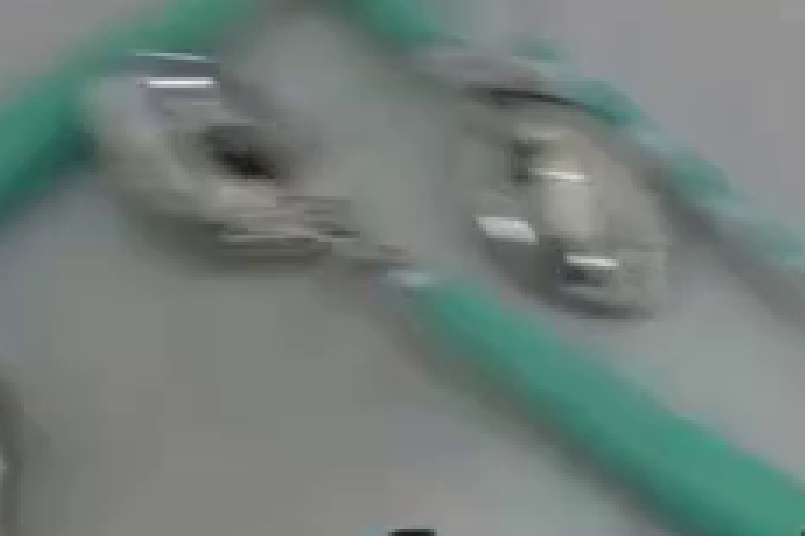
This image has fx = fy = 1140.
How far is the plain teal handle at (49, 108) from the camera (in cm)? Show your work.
Actual size ≈ 2.0 cm
Opposite edges: (32, 80), (79, 158)
Size in the image = sqrt((79 - 32)^2 + (158 - 80)^2) = 91 px
Depth = focal length * actual size / size in the image = 1140 * 2.0 / 91 = 25.1 cm
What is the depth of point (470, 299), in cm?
24.1
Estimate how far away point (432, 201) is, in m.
0.267
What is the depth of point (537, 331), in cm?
23.9
